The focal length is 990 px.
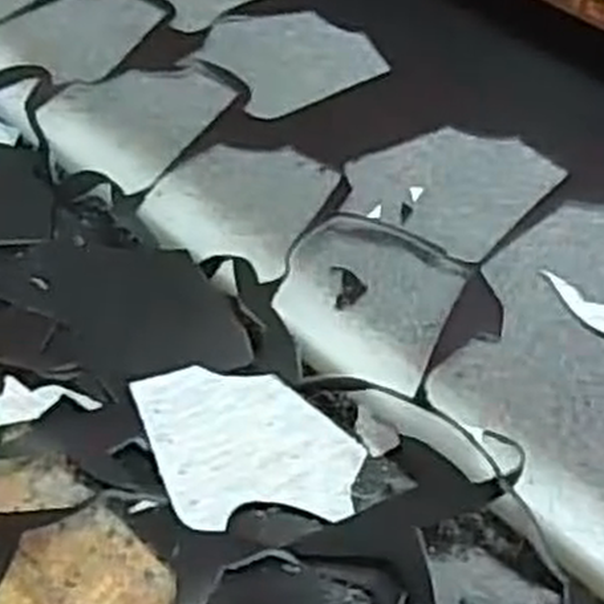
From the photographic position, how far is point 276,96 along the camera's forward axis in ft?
2.205

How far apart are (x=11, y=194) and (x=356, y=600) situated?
1.204ft

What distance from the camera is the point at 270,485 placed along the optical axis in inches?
21.38

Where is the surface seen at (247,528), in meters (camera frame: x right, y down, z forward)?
(-0.029, 0.120, 0.524)

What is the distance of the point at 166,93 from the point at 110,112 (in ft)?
0.130

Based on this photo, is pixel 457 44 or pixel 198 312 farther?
pixel 457 44

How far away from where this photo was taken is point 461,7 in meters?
0.712

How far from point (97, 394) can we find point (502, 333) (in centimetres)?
23.5

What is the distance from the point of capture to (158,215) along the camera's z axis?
0.628 meters

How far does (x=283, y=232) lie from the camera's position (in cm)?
60.5

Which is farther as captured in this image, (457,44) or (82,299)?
(457,44)

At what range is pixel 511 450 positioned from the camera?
0.506 meters

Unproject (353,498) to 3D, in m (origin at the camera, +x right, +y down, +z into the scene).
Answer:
(0.028, 0.107, 0.538)

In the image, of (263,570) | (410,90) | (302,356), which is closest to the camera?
(263,570)

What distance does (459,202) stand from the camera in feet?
1.999

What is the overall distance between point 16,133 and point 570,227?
1.293 feet

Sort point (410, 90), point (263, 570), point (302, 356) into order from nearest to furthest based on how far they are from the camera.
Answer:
point (263, 570)
point (302, 356)
point (410, 90)

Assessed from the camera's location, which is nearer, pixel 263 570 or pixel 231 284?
pixel 263 570

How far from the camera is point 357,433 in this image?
56.1 centimetres

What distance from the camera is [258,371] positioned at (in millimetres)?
588

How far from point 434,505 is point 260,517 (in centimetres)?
9.4

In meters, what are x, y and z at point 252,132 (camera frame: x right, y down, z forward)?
(-0.032, -0.112, 0.657)

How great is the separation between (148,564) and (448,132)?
0.331 metres
